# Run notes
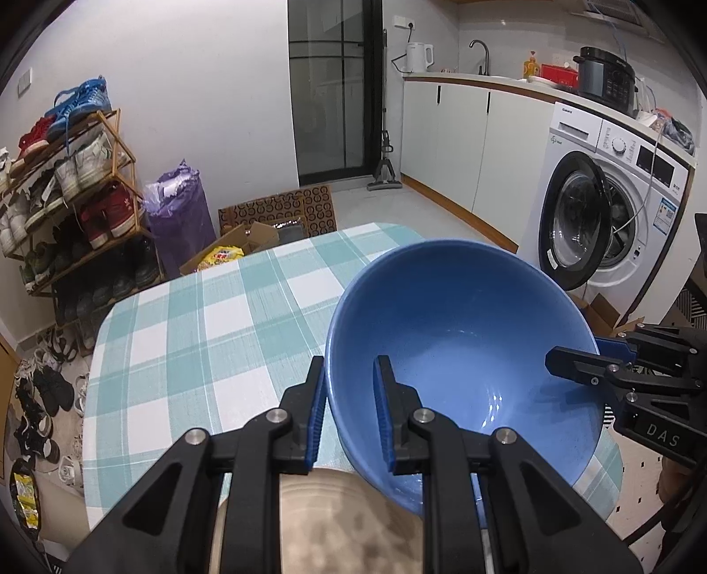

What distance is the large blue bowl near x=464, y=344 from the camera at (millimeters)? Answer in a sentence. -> The large blue bowl near x=464, y=344 sits about 189 mm away.
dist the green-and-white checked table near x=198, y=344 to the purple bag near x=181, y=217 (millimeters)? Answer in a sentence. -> The distance is about 519 mm.
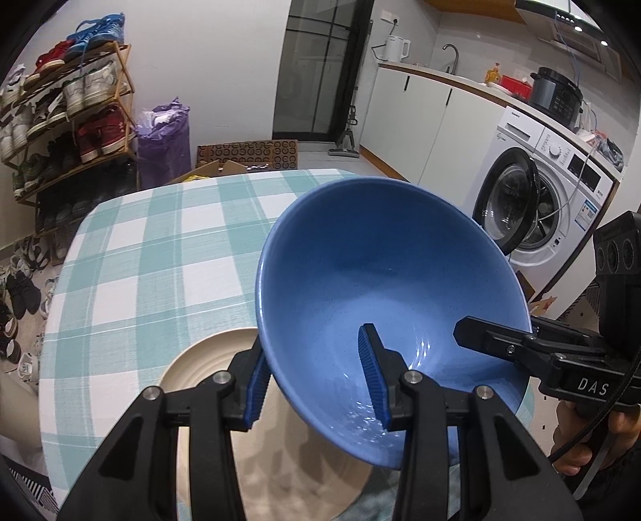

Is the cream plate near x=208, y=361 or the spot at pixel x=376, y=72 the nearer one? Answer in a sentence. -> That would be the cream plate near x=208, y=361.
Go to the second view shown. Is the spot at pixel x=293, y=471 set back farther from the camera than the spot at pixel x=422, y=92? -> no
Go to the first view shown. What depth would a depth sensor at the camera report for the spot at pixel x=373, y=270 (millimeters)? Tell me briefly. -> Looks like 151 mm.
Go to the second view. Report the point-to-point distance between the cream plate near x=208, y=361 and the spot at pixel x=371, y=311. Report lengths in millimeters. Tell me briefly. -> roughly 158 mm
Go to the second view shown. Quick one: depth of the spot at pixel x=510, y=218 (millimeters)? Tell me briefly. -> Approximately 837 mm.
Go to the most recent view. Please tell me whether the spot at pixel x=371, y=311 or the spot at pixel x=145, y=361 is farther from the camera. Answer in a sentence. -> It's the spot at pixel x=145, y=361.
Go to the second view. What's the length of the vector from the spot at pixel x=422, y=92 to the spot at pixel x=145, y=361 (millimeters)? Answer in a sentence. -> The distance is about 1796 mm.
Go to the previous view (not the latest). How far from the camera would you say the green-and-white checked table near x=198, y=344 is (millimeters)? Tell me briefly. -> Roughly 347 mm from the viewpoint.
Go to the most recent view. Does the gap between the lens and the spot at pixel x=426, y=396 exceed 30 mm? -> yes
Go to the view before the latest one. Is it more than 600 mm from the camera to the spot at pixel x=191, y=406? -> no
